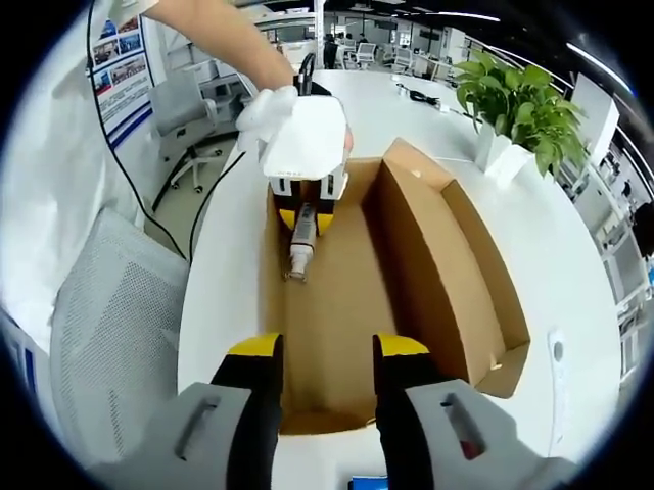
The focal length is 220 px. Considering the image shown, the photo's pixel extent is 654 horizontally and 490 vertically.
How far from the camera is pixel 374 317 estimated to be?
241 mm

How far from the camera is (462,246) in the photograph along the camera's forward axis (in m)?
0.255

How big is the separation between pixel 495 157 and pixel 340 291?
477mm

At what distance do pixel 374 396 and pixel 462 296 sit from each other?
141 mm

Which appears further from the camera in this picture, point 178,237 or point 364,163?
point 178,237

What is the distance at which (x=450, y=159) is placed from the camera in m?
0.451

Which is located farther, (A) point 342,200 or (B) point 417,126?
(B) point 417,126

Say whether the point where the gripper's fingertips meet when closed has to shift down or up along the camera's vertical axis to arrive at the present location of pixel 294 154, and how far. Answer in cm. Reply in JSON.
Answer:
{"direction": "up", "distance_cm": 12.2}

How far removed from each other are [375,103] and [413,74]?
542.6 cm

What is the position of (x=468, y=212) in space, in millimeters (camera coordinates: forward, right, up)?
(297, 229, 47)

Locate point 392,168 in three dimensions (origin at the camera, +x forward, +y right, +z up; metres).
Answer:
(0.267, 0.086, 0.097)

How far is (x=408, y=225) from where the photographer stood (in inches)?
9.20

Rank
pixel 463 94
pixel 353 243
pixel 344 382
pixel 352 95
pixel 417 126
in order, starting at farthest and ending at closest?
pixel 352 95 > pixel 417 126 > pixel 463 94 > pixel 353 243 > pixel 344 382

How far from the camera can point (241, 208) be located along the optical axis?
35.0 centimetres

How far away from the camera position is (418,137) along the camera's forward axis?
20.02 inches

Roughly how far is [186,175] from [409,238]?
2220 millimetres

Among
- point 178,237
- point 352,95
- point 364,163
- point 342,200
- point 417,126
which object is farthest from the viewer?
point 178,237

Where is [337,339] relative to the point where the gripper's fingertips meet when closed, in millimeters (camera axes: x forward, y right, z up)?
(99, -1, -56)

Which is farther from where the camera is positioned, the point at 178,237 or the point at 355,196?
the point at 178,237

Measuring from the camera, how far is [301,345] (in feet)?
0.731

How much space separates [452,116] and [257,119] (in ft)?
2.857

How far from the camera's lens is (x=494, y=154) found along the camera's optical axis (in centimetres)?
36.9

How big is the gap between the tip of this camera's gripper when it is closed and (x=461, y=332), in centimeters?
10.6

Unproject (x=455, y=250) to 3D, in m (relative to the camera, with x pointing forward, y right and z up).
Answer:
(0.229, 0.153, -0.011)

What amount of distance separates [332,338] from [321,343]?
14mm

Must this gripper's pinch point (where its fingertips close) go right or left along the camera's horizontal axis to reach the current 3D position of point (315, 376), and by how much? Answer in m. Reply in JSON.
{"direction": "left", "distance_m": 0.026}

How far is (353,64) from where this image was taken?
382.0 cm
